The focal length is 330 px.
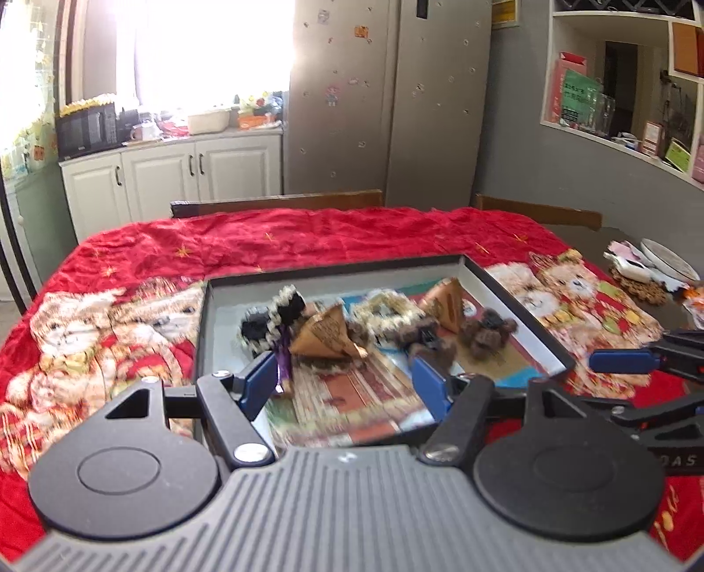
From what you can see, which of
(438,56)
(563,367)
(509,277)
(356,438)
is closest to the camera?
(356,438)

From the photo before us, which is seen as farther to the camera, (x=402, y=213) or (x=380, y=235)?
(x=402, y=213)

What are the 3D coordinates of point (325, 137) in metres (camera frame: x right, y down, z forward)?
(-0.096, -0.596, 1.279)

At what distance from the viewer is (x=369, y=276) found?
38.5cm

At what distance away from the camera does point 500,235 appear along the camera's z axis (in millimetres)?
563

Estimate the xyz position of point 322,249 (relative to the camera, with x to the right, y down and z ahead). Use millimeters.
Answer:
(-38, -45, 474)

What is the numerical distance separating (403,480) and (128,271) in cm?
47.7

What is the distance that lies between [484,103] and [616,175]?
2.535ft

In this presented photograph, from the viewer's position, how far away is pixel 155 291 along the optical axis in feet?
1.195

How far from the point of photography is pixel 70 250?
60.56 inches

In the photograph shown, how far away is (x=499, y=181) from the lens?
4.662ft

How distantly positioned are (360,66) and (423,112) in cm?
34.9

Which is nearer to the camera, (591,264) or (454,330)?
(454,330)

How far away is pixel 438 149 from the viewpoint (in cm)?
139.7

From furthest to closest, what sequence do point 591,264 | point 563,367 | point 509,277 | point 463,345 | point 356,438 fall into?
1. point 591,264
2. point 509,277
3. point 463,345
4. point 563,367
5. point 356,438

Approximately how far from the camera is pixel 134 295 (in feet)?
1.162

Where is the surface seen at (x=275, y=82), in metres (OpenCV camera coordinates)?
(-0.452, -1.211, 1.718)

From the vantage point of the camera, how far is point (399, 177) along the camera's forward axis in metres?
1.430

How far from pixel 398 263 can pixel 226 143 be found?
1481mm

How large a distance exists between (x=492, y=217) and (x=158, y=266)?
24.66 inches

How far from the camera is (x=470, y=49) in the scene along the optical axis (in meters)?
1.158

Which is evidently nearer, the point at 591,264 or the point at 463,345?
the point at 463,345

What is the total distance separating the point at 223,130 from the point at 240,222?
53.45 inches
